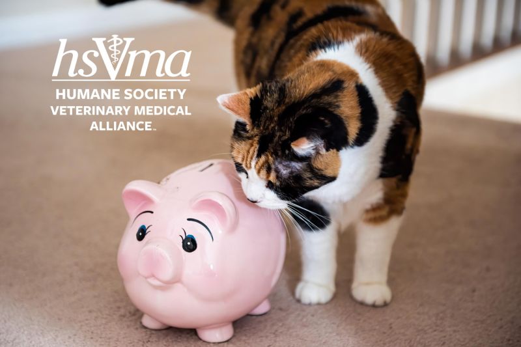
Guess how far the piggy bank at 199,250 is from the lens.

84.7 centimeters.

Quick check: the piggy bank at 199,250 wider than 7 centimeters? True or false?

True.

